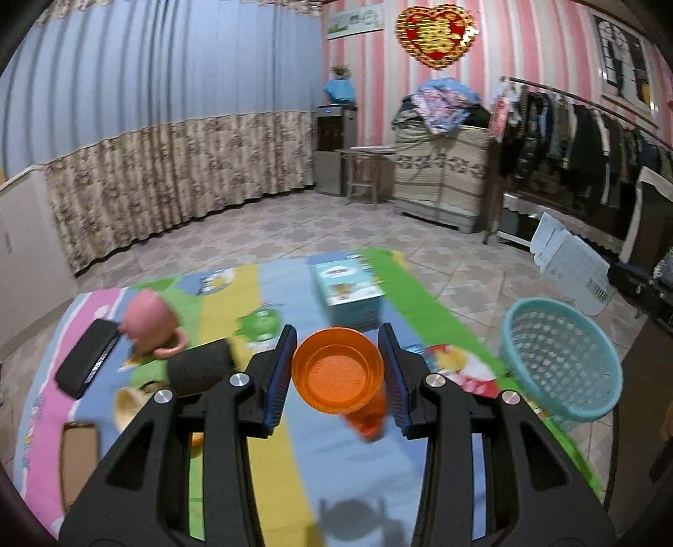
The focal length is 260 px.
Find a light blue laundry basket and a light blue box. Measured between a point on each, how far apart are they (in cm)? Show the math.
Light blue laundry basket: pixel (545, 365), depth ≈ 36.7 cm
Light blue box: pixel (351, 295), depth ≈ 33.3 cm
Offset across the image ≈ 43.1 cm
Depth offset = 36.7 − 33.3 = 3.4 cm
Total distance = √(offset across the image² + depth offset²) = √(43.1² + 3.4²) = 43.2 cm
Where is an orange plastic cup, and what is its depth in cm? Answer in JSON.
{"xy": [337, 367], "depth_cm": 10.3}
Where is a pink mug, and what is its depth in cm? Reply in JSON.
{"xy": [150, 323], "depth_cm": 26.2}
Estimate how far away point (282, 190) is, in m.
2.780
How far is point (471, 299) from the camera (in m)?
1.180
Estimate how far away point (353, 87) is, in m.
2.391
